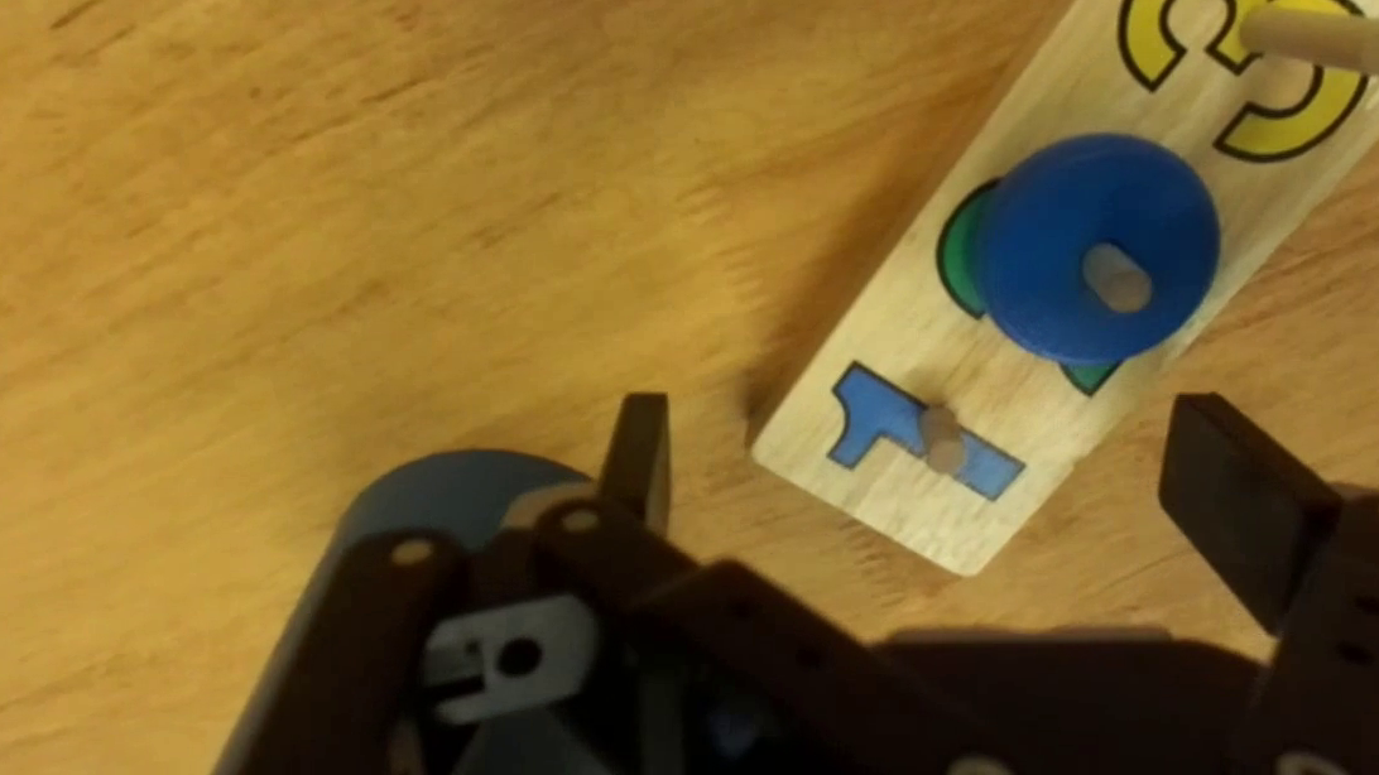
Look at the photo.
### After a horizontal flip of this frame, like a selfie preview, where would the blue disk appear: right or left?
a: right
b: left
b

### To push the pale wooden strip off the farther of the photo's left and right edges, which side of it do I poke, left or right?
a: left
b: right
b

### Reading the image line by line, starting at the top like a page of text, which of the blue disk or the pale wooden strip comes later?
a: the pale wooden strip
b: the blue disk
a

